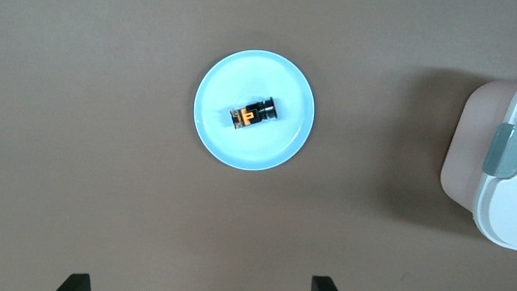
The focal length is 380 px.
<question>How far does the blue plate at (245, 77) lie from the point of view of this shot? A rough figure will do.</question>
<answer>About 58 cm.</answer>
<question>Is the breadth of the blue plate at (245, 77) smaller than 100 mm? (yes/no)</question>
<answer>no</answer>
